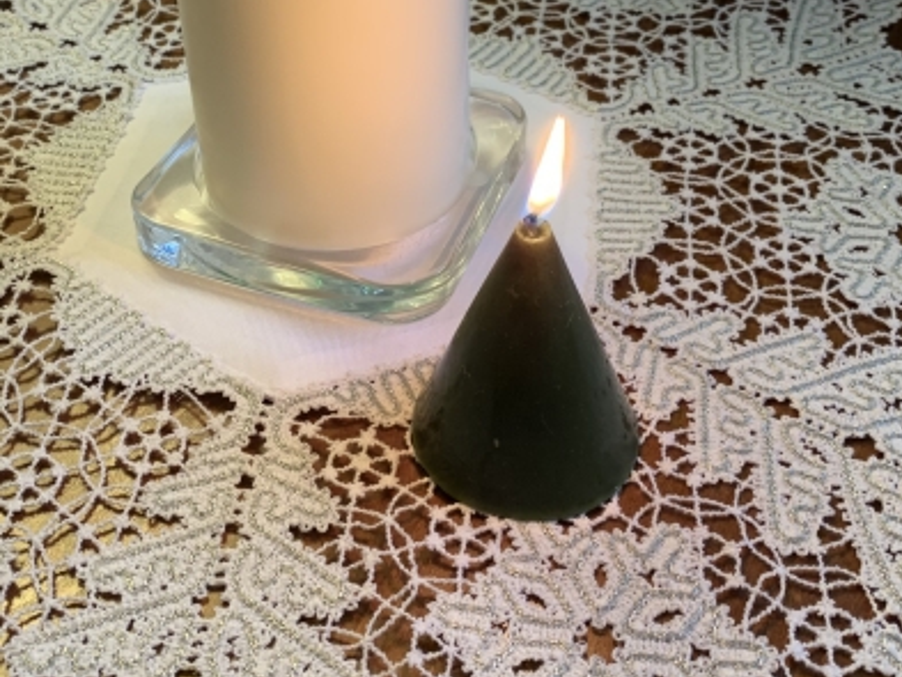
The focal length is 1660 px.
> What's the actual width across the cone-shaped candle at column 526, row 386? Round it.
The cone-shaped candle at column 526, row 386 is approximately 4 centimetres in width.
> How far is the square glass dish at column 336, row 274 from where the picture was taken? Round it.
Looking through the camera, the square glass dish at column 336, row 274 is about 42 centimetres away.
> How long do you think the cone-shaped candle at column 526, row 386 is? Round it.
The true length of the cone-shaped candle at column 526, row 386, not its pixel size, is 9 centimetres.
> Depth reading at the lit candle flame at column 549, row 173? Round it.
The depth of the lit candle flame at column 549, row 173 is 37 centimetres.
